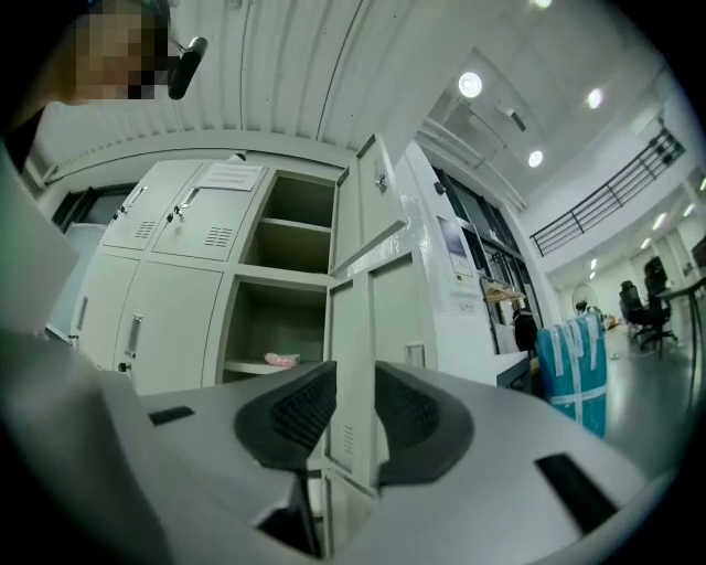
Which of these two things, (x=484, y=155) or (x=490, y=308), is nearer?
(x=490, y=308)

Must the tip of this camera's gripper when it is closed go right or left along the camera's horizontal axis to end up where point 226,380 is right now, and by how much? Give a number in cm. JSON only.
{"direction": "left", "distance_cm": 29.5}

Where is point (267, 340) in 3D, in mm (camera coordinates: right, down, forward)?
(-354, 252, 632)

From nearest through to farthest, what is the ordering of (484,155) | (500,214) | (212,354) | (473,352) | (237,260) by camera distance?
(212,354), (237,260), (473,352), (484,155), (500,214)

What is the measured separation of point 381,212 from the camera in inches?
13.03

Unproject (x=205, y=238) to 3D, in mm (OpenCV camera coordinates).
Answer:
(-407, -115, 368)

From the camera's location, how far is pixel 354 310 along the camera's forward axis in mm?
343

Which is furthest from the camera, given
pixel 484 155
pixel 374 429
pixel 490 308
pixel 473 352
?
pixel 484 155

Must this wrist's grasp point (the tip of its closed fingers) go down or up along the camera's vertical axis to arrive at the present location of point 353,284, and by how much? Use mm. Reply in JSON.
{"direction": "up", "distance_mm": 45}

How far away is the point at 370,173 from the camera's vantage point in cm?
41.4

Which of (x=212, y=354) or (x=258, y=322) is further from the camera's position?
(x=258, y=322)

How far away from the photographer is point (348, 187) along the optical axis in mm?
525

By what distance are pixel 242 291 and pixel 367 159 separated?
1.859ft

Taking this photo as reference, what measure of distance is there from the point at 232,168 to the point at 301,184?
285 millimetres

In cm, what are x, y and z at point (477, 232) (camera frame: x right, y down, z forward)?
(221.8, -85.4, 248.7)

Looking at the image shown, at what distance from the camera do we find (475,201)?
138.75 inches

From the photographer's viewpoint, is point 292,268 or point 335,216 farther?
point 292,268

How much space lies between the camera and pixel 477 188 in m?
3.49

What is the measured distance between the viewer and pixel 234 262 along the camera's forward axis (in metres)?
0.38

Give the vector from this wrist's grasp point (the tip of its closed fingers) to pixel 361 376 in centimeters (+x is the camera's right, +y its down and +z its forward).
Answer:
(2.4, 12.4, 17.3)

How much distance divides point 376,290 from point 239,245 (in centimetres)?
37.8

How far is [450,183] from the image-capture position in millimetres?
2990

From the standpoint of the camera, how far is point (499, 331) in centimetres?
123.3

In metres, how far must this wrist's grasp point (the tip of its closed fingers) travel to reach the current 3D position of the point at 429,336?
0.16

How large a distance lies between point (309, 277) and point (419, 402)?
1.307 ft

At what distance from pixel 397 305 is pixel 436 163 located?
4.32 metres

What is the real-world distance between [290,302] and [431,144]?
445.7cm
